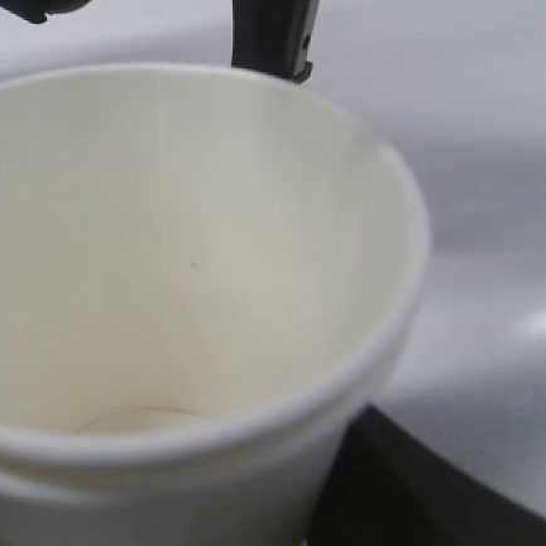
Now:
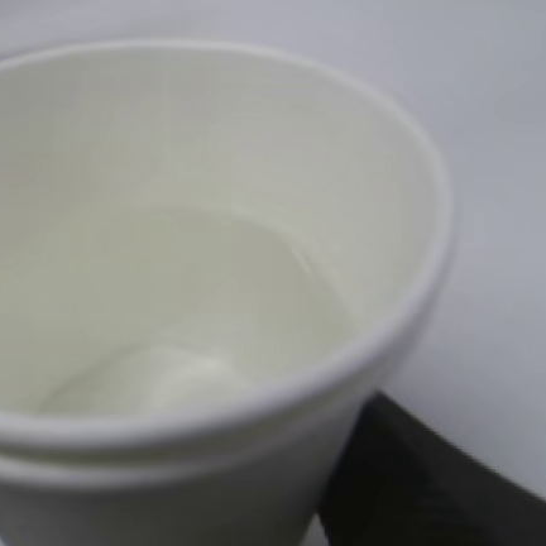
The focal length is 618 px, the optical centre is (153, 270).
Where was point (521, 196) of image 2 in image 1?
out of view
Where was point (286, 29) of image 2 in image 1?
out of view
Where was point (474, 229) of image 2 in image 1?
out of view
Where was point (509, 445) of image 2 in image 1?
out of view
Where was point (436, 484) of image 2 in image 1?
on the gripper
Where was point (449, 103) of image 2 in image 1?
out of view
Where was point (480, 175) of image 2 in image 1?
out of view
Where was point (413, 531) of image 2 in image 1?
on the gripper
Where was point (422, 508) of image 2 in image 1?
on the gripper
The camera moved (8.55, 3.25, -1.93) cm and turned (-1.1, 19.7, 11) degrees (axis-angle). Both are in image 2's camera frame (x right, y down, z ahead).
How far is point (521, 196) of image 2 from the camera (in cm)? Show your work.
In image 1: out of view, so can't triangulate
Depth ≈ 20.9 cm
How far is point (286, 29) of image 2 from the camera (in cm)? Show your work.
In image 1: out of view, so can't triangulate
Depth ≈ 32.7 cm
